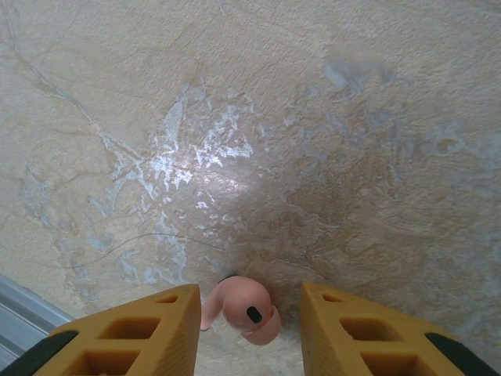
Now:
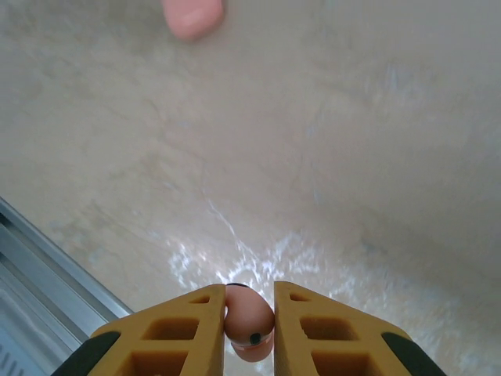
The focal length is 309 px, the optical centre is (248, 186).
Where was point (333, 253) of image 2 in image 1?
[274, 107]
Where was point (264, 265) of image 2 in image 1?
[155, 165]
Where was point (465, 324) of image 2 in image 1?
out of view
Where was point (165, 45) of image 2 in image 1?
out of view
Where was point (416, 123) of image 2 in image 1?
out of view
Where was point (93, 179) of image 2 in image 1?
out of view
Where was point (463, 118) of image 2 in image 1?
out of view
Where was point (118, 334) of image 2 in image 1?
on the gripper
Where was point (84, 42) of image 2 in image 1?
out of view
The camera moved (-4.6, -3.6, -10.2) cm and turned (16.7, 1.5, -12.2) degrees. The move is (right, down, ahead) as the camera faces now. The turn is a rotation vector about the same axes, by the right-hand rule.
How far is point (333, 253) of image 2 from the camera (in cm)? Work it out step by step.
Same point in image 1: (274, 107)
Lens distortion: small
With the camera's turn undone = (274, 107) rotated by (-16.7, -1.5, 12.2) degrees = (271, 204)
Parallax in x = 271 − 333 = -62 px
Pixels from centre = 271 − 248 = 23 px
Depth = (focal length × move right − pixels from centre × move ahead) / parallax = (309 × (-4.6) − 23 × (-10.2)) / (-62) = (-1421.4 − (-234.6)) / (-62) = -1186.8 / (-62) = 19.1 cm
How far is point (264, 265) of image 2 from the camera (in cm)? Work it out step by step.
Same point in image 1: (155, 165)
Lens distortion: small
With the camera's turn undone = (155, 165) rotated by (-16.7, -1.5, 12.2) degrees = (142, 235)
Parallax in x = 142 − 264 = -122 px
Pixels from centre = 142 − 248 = -106 px
Depth = (focal length × move right − pixels from centre × move ahead) / parallax = (309 × (-4.6) − (-106) × (-10.2)) / (-122) = (-1421.4 − 1081.2) / (-122) = -2502.6 / (-122) = 20.5 cm
